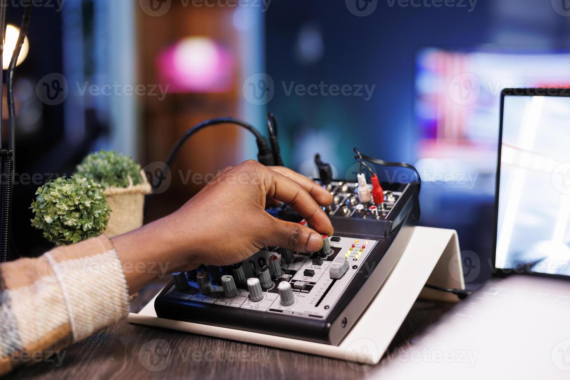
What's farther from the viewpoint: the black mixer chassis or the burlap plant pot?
Looks like the burlap plant pot.
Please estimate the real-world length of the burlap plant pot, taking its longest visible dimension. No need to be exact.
8 cm.
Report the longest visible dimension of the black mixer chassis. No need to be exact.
I'd say 25 cm.
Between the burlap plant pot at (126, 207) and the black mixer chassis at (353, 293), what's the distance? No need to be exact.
Somewhere around 30 cm.
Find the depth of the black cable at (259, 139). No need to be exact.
It's 84 cm away.
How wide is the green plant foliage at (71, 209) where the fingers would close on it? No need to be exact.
Roughly 7 cm.
